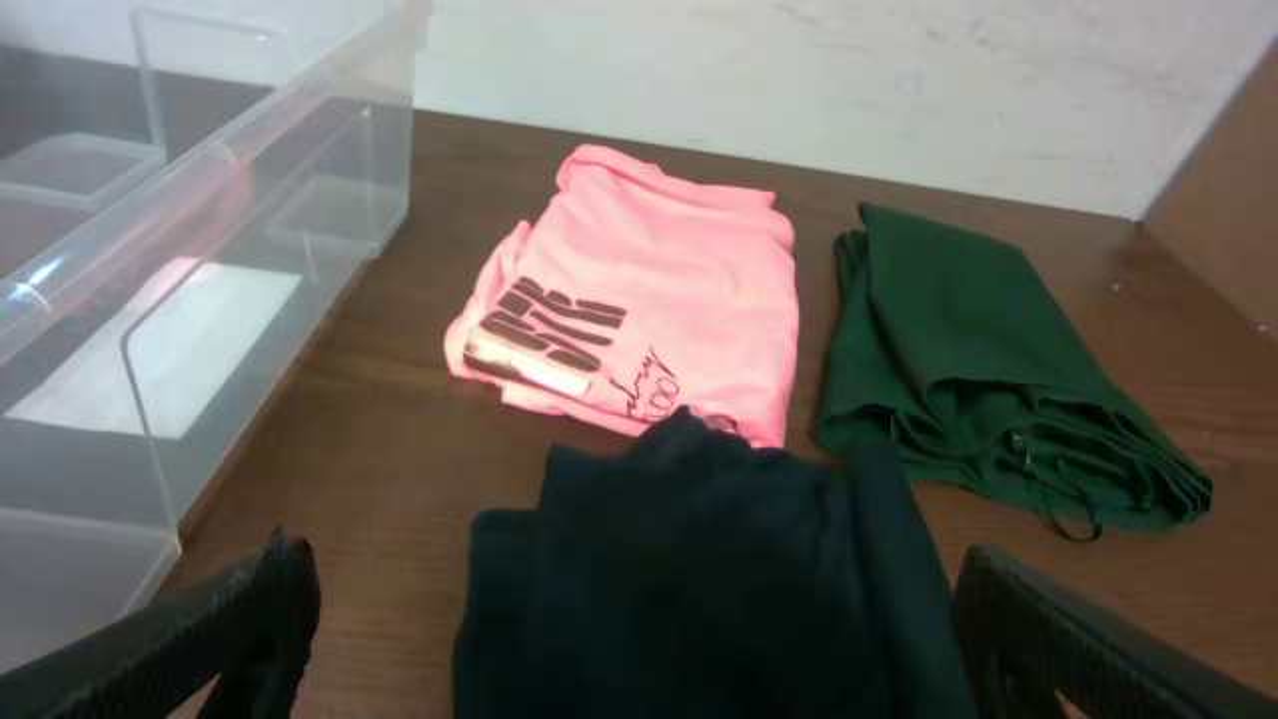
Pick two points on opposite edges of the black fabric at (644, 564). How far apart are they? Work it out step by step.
Physical span ~ 17.6 cm
Edges: (472, 564), (939, 564)
Span in pixels = 939 - 472 = 467 px
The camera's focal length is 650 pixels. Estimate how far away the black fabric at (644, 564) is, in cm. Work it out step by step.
Distance from the camera = focal length * physical span / span in pixels = 650 * 17.6 / 467 = 24.5 cm
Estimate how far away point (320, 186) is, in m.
0.298
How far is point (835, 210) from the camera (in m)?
0.552
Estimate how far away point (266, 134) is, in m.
0.224
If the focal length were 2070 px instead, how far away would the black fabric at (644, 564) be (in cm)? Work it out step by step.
Distance from the camera = focal length * physical span / span in pixels = 2070 * 17.6 / 467 = 78.0 cm
